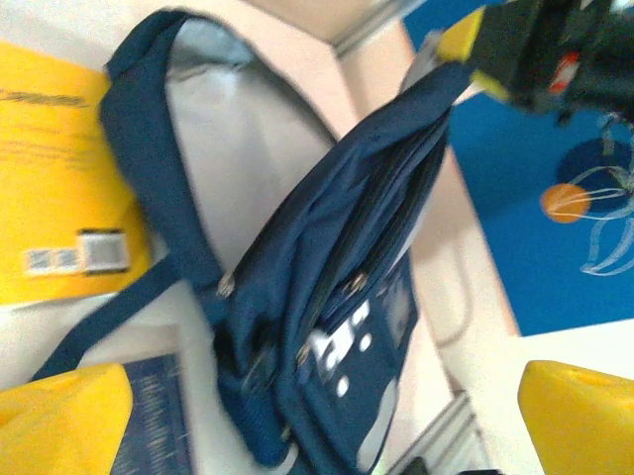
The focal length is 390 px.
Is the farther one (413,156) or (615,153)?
(615,153)

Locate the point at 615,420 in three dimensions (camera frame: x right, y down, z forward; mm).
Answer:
(50, 31, 65)

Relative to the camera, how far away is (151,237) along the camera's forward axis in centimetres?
34.3

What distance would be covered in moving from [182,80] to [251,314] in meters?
0.256

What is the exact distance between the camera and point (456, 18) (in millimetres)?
686

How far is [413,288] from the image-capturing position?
1.828 ft

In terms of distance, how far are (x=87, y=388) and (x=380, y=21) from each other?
0.829m

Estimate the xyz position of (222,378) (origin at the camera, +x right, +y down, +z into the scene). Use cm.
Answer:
(-6.4, 9.6, 26.1)

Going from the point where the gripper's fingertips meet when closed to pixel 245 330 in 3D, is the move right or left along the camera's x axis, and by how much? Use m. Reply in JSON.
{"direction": "left", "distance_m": 0.049}

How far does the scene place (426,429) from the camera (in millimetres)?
579

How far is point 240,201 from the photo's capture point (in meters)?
0.419

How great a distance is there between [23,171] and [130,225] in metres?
0.083

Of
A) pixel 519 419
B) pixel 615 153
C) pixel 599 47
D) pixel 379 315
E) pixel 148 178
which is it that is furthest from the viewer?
pixel 519 419

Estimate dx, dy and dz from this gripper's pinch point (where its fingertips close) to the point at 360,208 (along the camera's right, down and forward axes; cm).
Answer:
(2.5, -5.2, 14.9)

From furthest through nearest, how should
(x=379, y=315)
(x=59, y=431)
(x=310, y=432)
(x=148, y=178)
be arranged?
(x=379, y=315) → (x=310, y=432) → (x=148, y=178) → (x=59, y=431)

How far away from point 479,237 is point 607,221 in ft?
0.604

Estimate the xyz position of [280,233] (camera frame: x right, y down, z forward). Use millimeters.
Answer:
(-22, -1, 232)

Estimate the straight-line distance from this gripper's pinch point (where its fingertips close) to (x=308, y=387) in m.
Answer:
0.236

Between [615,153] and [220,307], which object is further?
[615,153]

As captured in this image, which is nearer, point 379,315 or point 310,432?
point 310,432

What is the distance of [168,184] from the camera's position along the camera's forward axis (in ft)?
0.886

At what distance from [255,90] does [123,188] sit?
0.196 meters

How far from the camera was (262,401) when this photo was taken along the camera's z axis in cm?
27.0

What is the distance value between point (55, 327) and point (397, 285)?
1.202 feet

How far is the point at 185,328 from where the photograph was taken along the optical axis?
1.156 ft

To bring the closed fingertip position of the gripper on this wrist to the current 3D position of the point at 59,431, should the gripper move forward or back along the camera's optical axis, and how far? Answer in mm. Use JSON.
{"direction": "back", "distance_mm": 22}

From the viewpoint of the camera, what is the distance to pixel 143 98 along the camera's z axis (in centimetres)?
27.6
